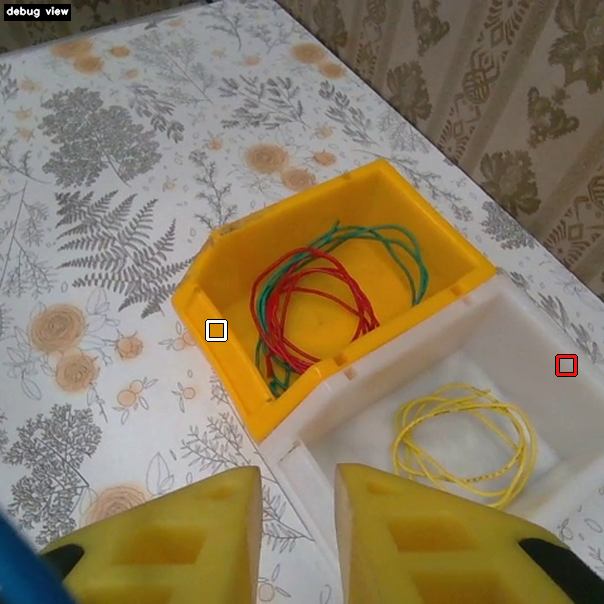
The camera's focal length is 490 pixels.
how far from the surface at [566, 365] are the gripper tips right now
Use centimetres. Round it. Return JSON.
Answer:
{"estimate_cm": 25}
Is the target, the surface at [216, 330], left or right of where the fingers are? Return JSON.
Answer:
{"estimate": "left"}
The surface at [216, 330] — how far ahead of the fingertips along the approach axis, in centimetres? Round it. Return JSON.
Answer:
{"estimate_cm": 21}
